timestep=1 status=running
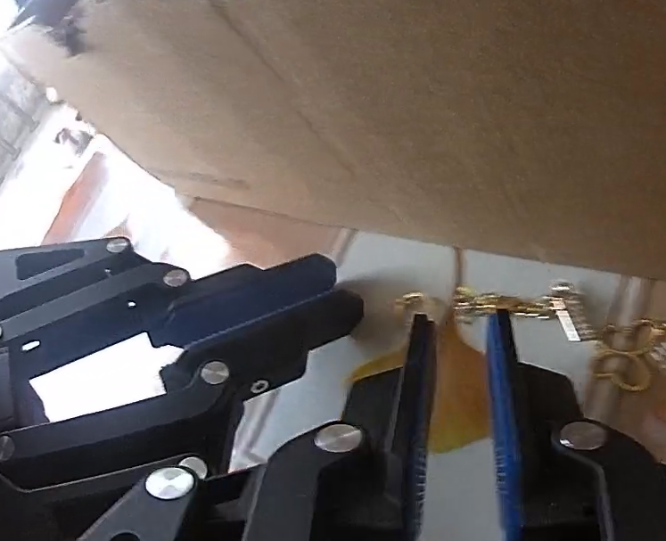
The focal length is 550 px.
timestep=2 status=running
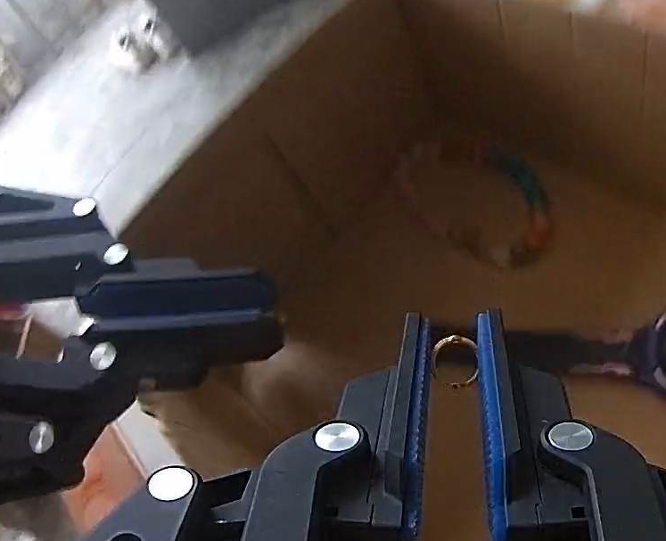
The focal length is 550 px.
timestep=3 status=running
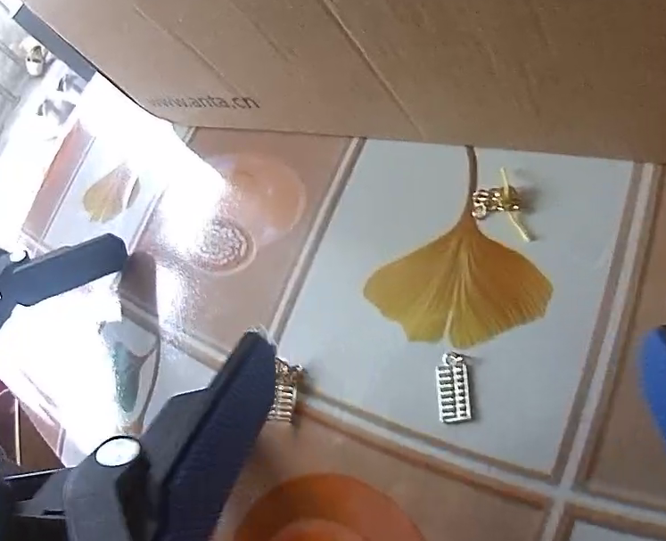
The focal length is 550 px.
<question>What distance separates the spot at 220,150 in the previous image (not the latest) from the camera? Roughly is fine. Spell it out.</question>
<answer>Twenty-four centimetres</answer>
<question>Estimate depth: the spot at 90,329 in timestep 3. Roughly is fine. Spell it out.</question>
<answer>Twenty-three centimetres</answer>
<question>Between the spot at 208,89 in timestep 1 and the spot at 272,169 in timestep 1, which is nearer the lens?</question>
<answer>The spot at 208,89 in timestep 1</answer>
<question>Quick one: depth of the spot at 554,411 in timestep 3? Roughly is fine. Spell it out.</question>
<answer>Twelve centimetres</answer>
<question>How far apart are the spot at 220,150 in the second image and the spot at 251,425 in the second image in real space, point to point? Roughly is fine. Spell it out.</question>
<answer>Thirteen centimetres</answer>
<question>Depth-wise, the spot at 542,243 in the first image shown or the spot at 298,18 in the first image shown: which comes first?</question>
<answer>The spot at 298,18 in the first image shown</answer>
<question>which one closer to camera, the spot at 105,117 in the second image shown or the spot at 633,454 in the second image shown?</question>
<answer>The spot at 633,454 in the second image shown</answer>
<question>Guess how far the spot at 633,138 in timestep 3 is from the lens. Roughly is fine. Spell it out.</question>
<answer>Twelve centimetres</answer>
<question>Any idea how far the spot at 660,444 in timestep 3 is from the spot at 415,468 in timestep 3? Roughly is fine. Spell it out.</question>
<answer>Six centimetres</answer>
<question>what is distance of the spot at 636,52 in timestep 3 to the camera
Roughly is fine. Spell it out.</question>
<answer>Nine centimetres</answer>
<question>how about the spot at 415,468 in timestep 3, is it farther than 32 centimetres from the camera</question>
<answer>No</answer>
